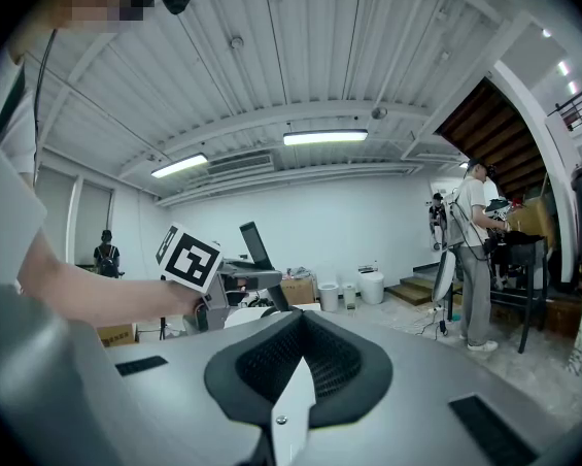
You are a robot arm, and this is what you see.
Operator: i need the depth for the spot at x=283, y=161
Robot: 450.0cm
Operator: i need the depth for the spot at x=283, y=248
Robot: 461.0cm
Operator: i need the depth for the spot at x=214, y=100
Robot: 218.6cm
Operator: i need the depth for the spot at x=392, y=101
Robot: 227.7cm
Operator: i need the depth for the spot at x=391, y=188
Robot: 447.5cm
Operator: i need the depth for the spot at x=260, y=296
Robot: 344.6cm
